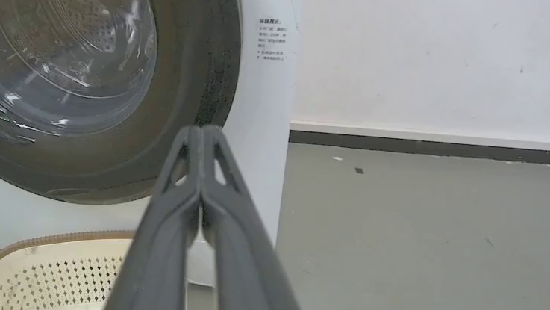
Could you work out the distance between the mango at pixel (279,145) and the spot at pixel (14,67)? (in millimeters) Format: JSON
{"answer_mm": null}

Where in the image do you see a cream perforated basket, and how far from the camera (in millimeters)? Format: JSON
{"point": [17, 290], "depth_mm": 526}

distance camera the spot at pixel (414,173)
(in millimeters) Format: JSON
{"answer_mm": 1019}

